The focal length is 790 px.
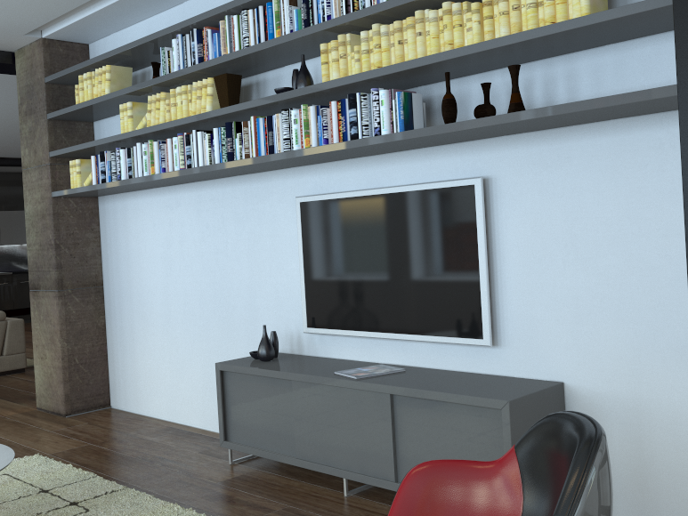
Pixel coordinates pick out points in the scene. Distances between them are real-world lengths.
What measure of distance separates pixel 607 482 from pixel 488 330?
6.47 ft

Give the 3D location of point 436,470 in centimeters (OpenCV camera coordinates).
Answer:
(27, 63, 238)

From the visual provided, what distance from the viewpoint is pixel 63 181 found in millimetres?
6179

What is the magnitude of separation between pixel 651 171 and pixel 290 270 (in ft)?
7.40

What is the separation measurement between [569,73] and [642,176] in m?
0.56

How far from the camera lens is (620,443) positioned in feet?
11.3

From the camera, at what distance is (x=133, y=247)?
6067 mm

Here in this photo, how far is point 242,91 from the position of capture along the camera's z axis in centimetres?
504

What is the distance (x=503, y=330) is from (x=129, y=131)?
3.00 m

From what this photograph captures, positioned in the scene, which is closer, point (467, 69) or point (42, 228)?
point (467, 69)

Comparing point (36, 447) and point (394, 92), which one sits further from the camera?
point (36, 447)

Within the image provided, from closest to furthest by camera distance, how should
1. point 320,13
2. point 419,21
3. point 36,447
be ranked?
1. point 419,21
2. point 320,13
3. point 36,447

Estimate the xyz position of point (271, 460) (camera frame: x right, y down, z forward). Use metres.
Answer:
(-0.43, 1.21, 4.72)

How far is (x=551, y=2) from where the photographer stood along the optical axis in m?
3.18

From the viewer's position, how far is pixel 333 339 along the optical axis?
4608 mm

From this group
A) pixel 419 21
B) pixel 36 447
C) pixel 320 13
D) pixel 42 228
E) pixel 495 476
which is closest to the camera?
pixel 495 476

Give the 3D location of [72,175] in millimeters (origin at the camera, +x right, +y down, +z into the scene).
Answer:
(-2084, -632, 5963)

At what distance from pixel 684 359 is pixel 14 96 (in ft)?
24.2

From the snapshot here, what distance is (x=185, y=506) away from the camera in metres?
3.97

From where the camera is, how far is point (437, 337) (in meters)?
4.00

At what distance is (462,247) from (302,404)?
1188 mm

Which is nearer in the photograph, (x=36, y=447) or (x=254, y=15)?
(x=254, y=15)

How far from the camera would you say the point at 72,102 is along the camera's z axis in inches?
246
